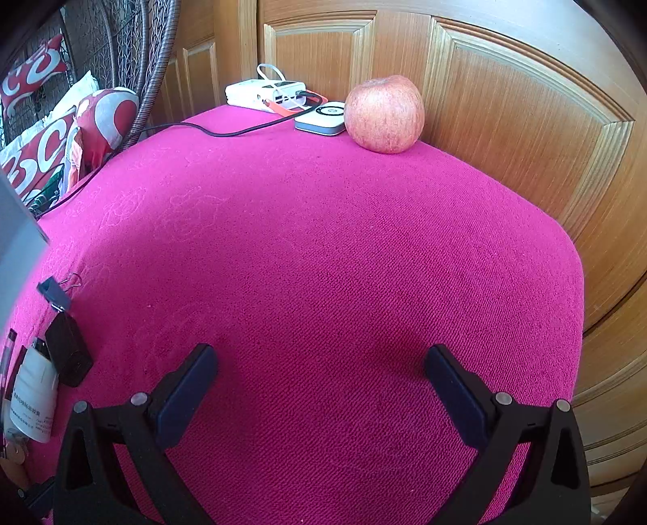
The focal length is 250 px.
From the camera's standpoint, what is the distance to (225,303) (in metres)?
0.130

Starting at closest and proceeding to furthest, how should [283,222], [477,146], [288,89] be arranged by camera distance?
[283,222] < [477,146] < [288,89]

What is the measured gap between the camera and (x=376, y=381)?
10.7 centimetres

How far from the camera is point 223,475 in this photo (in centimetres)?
7.7

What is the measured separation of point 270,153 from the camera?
0.752 feet

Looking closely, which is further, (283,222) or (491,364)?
(283,222)

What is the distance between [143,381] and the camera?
0.099 meters

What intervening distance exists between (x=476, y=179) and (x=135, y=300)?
31.5 cm

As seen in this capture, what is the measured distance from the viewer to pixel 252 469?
0.264 ft

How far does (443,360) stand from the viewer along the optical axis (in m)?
0.092

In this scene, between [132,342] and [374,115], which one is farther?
[374,115]

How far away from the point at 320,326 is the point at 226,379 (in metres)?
0.054

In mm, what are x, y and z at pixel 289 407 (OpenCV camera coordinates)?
(-14, 60, 99)

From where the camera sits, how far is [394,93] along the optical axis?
0.174m

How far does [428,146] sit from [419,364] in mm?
244

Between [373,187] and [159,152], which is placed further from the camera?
[159,152]

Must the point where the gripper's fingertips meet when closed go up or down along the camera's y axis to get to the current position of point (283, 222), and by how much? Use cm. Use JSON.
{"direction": "up", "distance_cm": 7.1}

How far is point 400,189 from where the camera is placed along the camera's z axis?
0.191 m

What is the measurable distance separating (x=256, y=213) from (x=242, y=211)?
0.012 m

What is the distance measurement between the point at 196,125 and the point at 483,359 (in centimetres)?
42.1

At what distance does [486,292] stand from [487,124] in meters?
0.198

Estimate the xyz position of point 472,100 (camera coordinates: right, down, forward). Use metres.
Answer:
(0.164, -0.187, 0.184)

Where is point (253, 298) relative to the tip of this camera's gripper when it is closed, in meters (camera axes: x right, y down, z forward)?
(-0.038, -0.023, 0.003)

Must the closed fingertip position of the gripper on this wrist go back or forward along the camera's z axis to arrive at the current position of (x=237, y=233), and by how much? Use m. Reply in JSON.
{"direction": "forward", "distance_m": 0.033}

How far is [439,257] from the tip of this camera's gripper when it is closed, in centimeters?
9.2

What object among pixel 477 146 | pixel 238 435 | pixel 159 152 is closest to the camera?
pixel 238 435

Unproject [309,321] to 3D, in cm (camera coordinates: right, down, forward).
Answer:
(-0.6, 2.5, 12.5)
